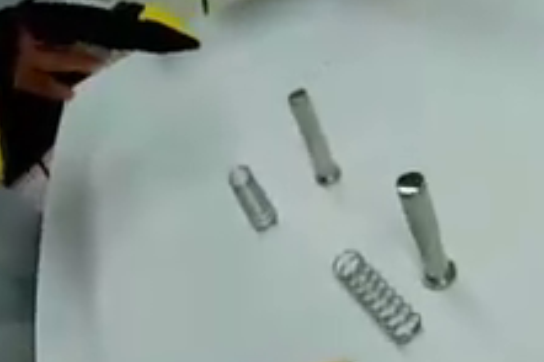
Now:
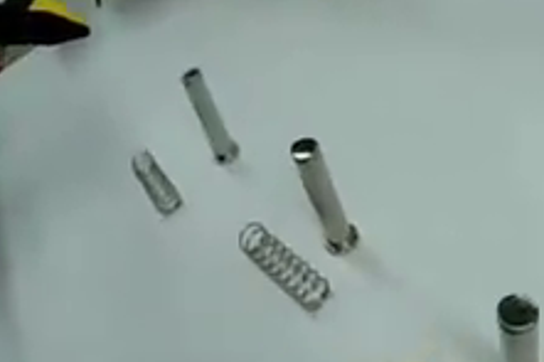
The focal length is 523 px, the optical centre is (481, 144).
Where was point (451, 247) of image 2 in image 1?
out of view
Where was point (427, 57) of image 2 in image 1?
[537, 94]
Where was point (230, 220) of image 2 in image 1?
[326, 244]
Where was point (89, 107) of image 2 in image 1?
[191, 114]
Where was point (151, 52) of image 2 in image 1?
[257, 68]
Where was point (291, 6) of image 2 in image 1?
[402, 31]
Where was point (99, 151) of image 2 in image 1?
[198, 159]
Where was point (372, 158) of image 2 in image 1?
[476, 193]
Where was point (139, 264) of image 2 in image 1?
[227, 276]
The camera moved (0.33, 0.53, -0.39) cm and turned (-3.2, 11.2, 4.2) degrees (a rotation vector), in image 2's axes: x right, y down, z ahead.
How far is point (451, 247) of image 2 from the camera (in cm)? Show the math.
Same point in image 1: out of view, so can't triangulate
Depth ≈ 23.0 cm
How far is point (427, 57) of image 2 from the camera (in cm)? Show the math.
Same point in image 1: (537, 94)
Lens distortion: small
Corrected for the turn = (537, 94) rotated by (3.2, -11.2, -4.2) degrees = (430, 64)
Parallax in y = 64 − 57 = 7 px, too small to triangulate
Depth ≈ 35.0 cm
